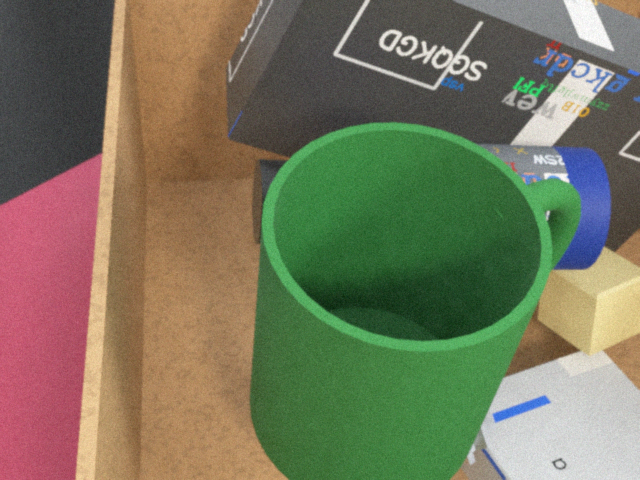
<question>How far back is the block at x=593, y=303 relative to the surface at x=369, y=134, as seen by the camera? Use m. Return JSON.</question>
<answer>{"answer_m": 0.101}</answer>
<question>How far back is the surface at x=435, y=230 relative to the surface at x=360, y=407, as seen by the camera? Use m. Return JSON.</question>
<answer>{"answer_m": 0.052}</answer>
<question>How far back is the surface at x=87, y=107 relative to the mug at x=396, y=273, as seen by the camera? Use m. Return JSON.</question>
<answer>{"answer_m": 1.592}</answer>
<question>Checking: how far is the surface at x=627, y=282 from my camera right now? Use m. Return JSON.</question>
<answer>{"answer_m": 0.397}</answer>
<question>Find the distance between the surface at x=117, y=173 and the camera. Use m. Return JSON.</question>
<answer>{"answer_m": 0.354}</answer>
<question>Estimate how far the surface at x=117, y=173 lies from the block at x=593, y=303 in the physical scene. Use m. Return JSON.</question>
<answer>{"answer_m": 0.190}</answer>
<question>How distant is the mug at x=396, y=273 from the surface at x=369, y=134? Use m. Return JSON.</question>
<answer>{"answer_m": 0.069}</answer>
